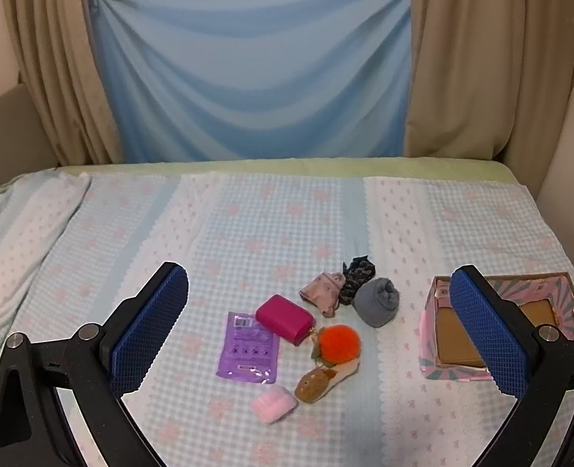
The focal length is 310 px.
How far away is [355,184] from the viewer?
3.118ft

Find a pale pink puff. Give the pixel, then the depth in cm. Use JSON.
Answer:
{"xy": [273, 406], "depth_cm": 49.0}

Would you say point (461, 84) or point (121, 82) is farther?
point (121, 82)

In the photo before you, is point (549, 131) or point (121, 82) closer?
point (549, 131)

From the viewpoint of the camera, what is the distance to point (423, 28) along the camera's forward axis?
676 mm

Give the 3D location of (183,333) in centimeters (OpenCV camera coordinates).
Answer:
(-22.9, 22.4, 63.6)

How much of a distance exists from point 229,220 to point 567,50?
46.30 inches

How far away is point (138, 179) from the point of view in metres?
1.128

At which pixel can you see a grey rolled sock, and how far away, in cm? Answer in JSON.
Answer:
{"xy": [376, 301], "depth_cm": 57.2}

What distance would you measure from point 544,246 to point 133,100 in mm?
1496

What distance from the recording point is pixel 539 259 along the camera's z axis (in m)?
0.605

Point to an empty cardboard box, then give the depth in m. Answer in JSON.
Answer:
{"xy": [568, 298], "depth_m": 0.435}

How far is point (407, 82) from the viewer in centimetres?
92.9

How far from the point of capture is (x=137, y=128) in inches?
45.11

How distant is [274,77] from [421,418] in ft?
3.453

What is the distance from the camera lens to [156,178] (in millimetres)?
1118

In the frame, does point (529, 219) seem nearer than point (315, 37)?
Yes

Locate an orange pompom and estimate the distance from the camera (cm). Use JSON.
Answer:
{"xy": [339, 342], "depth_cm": 52.4}

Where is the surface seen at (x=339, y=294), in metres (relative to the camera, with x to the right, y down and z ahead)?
(0.105, 0.125, 0.623)

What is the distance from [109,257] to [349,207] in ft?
2.388

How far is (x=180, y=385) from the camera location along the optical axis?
1.789ft

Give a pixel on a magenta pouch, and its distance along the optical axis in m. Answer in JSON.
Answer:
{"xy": [284, 317], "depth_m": 0.580}

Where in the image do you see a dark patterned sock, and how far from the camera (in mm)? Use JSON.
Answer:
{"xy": [357, 271], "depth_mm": 650}
